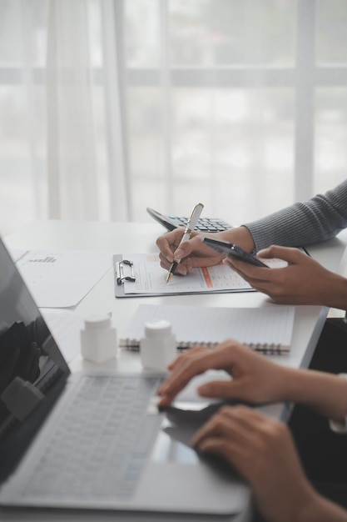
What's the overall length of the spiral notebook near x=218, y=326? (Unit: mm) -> 214 millimeters
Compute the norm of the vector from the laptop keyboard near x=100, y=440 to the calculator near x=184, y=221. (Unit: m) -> 0.733 meters
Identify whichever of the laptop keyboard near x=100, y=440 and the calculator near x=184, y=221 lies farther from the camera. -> The calculator
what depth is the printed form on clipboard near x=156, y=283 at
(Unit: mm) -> 1603 millimeters
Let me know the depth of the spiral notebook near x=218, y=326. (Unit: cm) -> 141.6 centimeters
